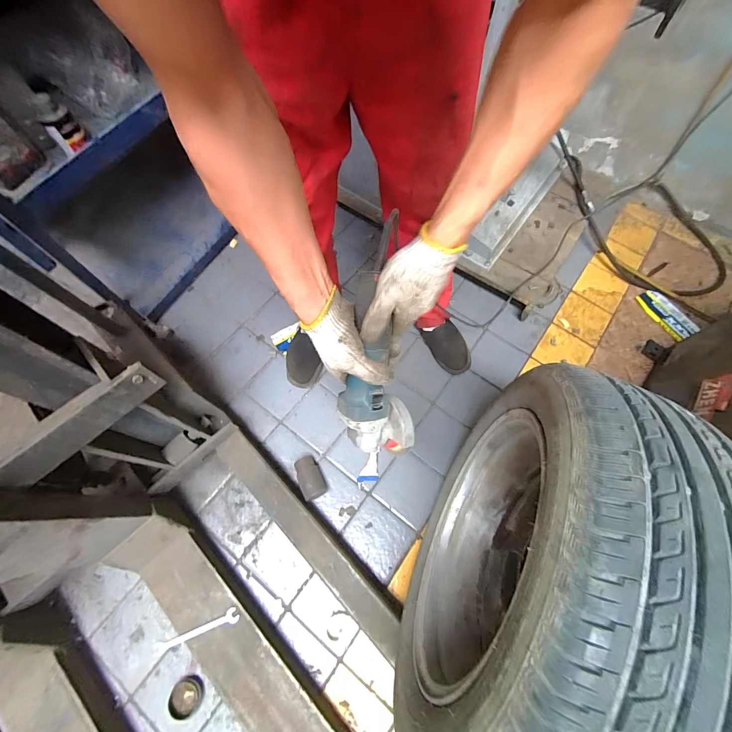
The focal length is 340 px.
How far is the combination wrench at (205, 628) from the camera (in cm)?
68.2
